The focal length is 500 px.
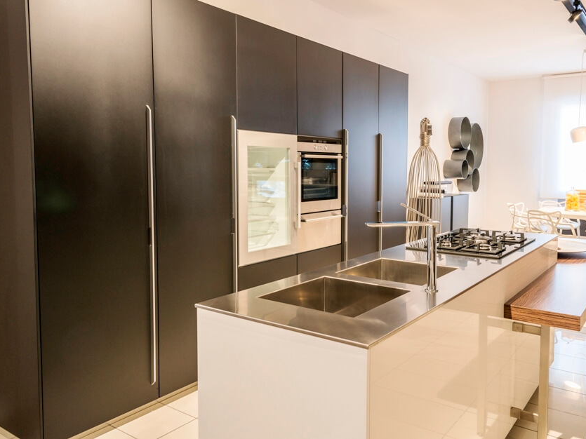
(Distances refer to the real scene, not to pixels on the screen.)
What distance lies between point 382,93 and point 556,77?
476 cm

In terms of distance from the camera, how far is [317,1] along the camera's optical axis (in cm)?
435

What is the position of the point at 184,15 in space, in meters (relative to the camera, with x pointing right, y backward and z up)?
(-0.61, -2.84, 1.16)

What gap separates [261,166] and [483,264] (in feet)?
5.48

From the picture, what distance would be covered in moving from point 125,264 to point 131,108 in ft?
2.65

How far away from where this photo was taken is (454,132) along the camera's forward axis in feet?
23.1

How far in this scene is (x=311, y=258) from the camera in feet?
12.8

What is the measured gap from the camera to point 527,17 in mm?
4910

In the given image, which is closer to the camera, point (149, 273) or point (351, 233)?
point (149, 273)

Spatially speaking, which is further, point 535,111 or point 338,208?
point 535,111

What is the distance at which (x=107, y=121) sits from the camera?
8.13ft

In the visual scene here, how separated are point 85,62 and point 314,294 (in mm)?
1534

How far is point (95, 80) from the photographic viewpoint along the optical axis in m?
2.42

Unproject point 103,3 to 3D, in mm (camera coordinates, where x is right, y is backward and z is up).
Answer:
(-918, -2434, 1049)

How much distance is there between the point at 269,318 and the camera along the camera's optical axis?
1.54 meters

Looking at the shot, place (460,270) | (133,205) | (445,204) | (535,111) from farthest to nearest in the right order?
(535,111) > (445,204) > (133,205) > (460,270)

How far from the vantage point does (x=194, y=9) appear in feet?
9.48

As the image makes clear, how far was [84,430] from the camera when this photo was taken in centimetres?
246

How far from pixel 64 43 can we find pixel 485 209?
7795 millimetres

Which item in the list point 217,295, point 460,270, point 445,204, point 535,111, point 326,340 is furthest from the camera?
point 535,111

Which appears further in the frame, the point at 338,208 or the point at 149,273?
the point at 338,208

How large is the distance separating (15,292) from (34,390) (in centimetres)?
47

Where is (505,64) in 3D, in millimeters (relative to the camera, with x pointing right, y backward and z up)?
(3043, -7210, 2214)
